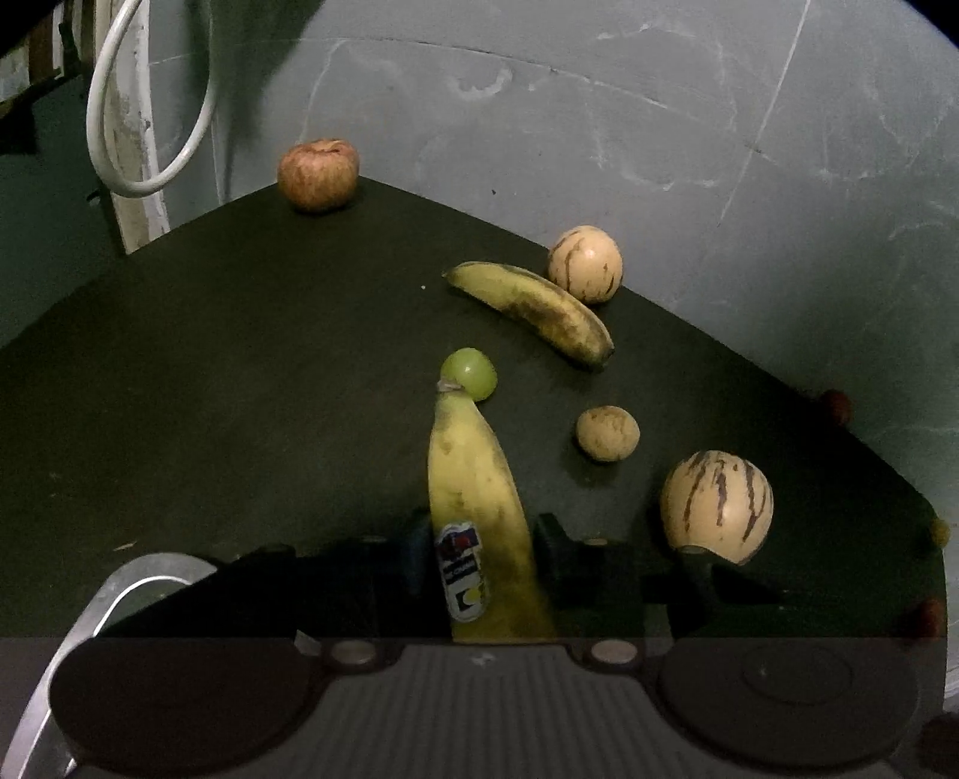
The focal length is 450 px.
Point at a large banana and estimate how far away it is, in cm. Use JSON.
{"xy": [524, 296], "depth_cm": 24.6}
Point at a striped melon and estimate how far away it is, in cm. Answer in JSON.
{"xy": [717, 498], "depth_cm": 15.2}
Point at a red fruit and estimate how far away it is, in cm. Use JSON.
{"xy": [837, 404], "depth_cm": 25.5}
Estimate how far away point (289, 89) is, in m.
0.34
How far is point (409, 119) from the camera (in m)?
0.32
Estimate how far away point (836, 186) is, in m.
0.19
